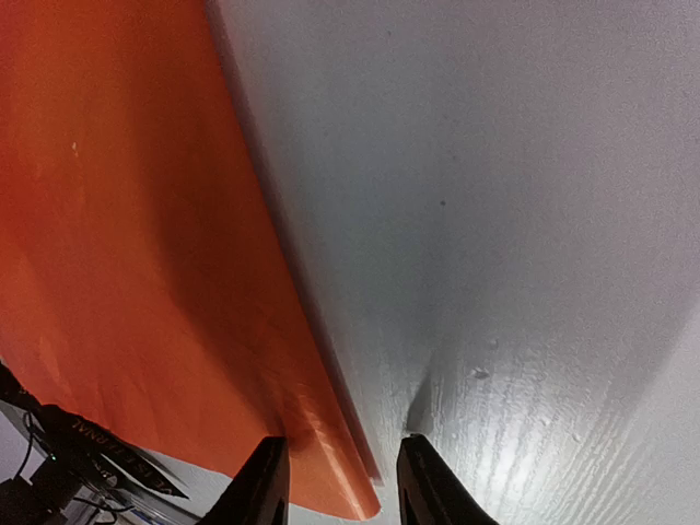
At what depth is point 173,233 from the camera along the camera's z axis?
0.266ft

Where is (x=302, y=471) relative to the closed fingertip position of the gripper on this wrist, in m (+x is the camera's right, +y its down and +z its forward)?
(-0.016, 0.021, 0.023)

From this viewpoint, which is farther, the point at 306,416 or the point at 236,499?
the point at 306,416

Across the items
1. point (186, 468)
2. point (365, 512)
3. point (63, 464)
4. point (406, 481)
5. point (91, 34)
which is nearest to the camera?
point (91, 34)

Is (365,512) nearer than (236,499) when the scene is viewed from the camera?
No

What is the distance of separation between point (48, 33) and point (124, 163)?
0.045 meters

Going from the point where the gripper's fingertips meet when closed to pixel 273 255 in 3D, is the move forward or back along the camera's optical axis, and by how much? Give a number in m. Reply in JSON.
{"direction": "back", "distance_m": 0.019}

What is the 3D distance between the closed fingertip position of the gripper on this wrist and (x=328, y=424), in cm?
1.0

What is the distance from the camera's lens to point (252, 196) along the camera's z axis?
69mm

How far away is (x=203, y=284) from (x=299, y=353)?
28 mm

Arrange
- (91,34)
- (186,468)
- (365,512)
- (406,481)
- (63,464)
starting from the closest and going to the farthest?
1. (91,34)
2. (406,481)
3. (365,512)
4. (186,468)
5. (63,464)

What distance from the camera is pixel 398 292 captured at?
2.79 inches

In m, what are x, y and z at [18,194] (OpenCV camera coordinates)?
(-0.117, -0.025, 0.100)

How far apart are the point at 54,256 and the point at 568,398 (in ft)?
0.536

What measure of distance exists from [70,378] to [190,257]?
165mm

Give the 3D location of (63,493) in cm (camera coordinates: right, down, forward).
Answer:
(-35.7, 29.6, 32.8)

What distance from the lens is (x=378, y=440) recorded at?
0.329ft

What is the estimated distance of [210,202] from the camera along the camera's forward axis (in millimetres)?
73

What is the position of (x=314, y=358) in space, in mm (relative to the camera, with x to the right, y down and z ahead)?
(-7, 22, 87)

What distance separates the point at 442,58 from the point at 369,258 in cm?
3.7

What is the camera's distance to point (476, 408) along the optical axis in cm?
8.1

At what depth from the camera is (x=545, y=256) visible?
0.057 m

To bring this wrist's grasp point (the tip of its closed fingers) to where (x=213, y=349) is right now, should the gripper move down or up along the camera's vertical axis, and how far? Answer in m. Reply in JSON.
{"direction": "up", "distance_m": 0.027}

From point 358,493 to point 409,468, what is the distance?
4.8 centimetres

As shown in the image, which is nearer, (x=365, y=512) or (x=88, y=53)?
(x=88, y=53)

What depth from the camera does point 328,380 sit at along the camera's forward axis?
0.091 m

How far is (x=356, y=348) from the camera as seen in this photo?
83 mm
